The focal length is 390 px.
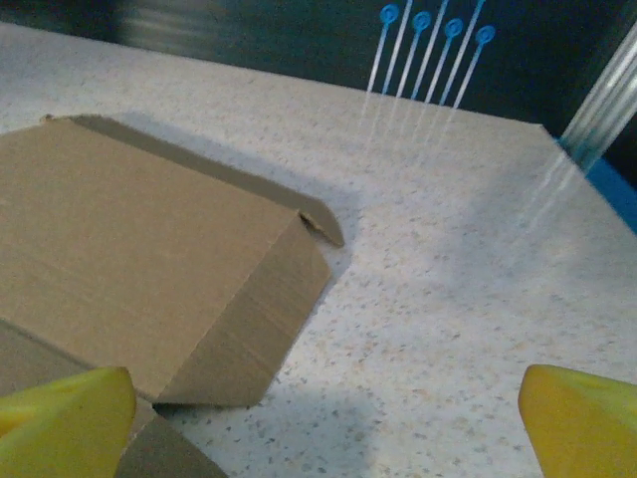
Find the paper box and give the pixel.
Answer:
(130, 260)

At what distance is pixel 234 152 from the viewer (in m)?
0.320

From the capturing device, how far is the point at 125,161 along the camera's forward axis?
0.818 feet

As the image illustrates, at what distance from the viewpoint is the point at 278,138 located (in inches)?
13.77

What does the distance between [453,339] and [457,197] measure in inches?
5.95

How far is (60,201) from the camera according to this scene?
213 millimetres

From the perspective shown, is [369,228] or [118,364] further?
[369,228]

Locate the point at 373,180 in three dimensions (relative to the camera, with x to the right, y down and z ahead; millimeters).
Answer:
(45, -52, 326)

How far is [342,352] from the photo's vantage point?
0.201m

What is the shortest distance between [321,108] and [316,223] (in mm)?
212

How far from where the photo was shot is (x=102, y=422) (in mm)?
83

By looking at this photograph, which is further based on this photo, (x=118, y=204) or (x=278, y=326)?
(x=118, y=204)

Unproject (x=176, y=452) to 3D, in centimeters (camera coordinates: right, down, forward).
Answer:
(-5.2, 7.6, 14.1)

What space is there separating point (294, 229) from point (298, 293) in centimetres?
3.9

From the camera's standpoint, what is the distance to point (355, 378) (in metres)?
0.191

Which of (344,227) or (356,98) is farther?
(356,98)

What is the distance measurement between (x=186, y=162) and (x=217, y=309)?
0.420 feet

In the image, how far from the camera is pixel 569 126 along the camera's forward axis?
490mm
